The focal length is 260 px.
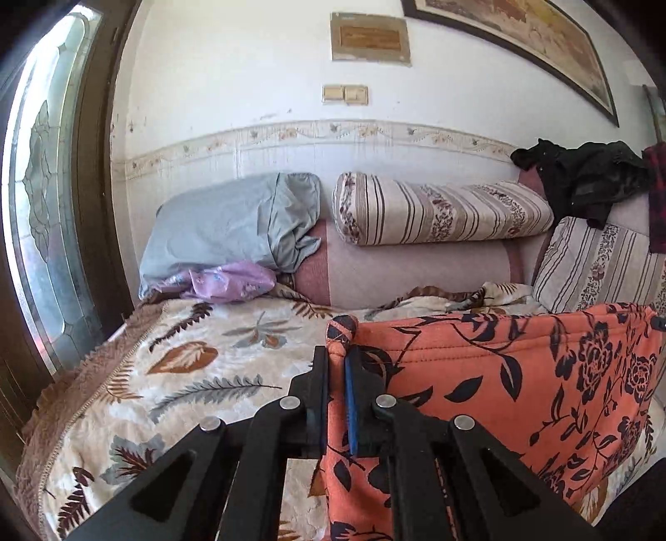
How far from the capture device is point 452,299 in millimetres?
674

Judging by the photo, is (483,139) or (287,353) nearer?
(287,353)

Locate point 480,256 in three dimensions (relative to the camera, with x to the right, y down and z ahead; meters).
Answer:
(0.478, -0.094, 0.721)

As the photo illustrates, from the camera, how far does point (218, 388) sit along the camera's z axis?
1.308 ft

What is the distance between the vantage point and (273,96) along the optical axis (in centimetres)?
75.7

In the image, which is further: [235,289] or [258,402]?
[235,289]

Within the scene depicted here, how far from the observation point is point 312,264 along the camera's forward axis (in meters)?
0.724

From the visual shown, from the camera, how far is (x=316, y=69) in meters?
0.718

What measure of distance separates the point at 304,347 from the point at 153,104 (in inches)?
46.56

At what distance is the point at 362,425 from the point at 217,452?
0.148 ft

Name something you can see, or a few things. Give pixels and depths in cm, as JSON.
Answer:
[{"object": "white wall", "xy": [250, 83], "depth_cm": 72.3}, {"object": "long pink bolster", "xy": [416, 212], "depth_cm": 60.2}, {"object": "striped cushion", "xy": [437, 208], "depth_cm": 60.4}, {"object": "small purple cloth", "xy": [233, 283], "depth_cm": 61.5}, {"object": "leafy blanket", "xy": [187, 366], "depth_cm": 44.3}, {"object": "grey pillow", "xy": [229, 225], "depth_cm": 73.0}]

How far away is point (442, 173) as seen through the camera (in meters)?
0.890

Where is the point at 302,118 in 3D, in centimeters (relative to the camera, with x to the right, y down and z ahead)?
(-11.0, -62.6, 80.0)

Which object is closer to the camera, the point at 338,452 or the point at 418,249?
the point at 338,452

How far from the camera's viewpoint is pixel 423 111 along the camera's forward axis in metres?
0.794

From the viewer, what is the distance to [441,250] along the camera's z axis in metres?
0.716

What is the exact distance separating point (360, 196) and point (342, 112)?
459 mm

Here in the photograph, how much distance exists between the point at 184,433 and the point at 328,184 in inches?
34.74
